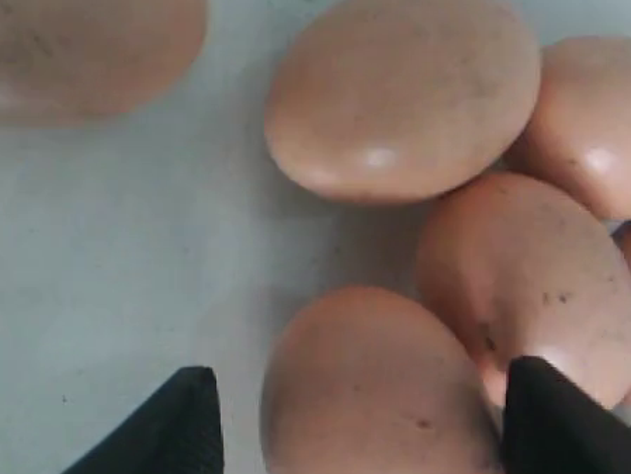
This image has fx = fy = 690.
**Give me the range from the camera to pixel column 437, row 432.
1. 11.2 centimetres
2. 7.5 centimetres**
1.

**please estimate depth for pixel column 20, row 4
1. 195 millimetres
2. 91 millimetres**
2.

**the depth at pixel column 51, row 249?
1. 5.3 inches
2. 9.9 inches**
1.

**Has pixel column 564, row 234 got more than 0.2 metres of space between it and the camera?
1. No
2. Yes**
1.

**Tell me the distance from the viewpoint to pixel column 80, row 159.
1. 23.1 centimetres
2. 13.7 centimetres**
2.

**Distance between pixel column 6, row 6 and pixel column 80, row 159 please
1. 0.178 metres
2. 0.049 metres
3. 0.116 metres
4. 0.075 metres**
2.

